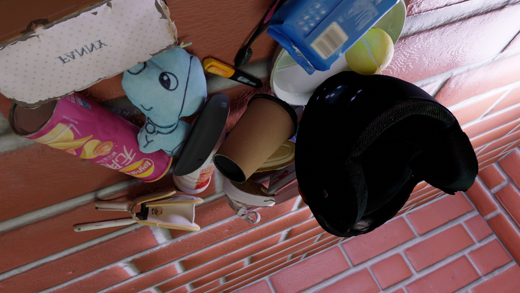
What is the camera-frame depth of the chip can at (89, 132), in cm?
47.5
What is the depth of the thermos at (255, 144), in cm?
58.1
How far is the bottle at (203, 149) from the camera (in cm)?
61.1
